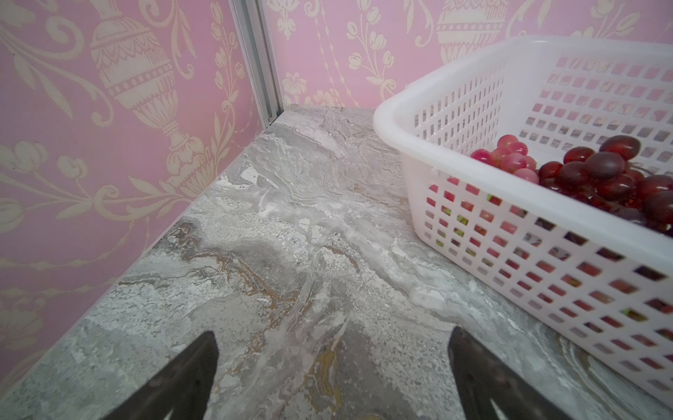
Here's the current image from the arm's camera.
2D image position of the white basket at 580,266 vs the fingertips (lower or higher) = higher
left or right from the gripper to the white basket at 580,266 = right
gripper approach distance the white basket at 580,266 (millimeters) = 24
